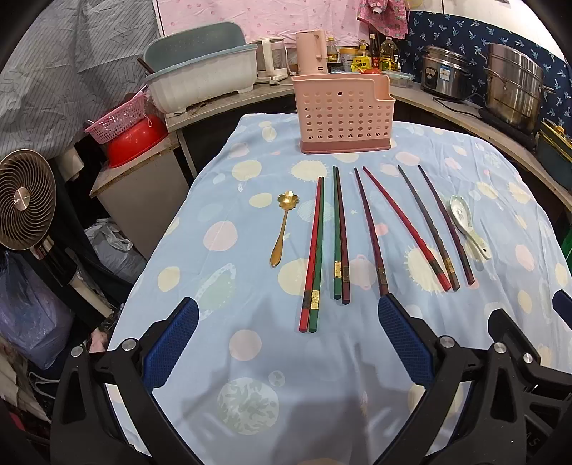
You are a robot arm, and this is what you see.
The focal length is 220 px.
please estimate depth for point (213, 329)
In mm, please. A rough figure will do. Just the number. 184
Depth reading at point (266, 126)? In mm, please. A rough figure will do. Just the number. 491
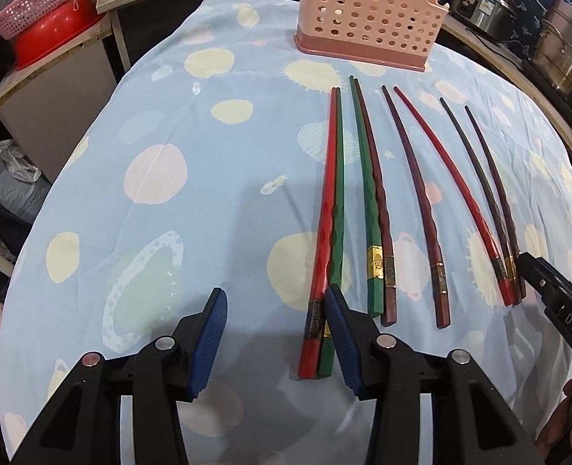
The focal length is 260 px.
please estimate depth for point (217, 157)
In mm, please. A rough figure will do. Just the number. 168
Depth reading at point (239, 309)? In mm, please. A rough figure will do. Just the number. 126
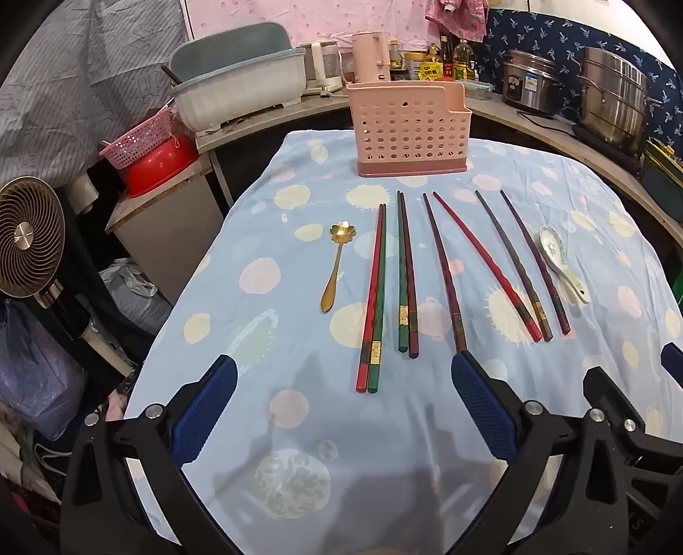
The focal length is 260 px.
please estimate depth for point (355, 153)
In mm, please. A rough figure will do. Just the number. 449
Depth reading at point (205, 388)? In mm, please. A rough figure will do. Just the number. 81
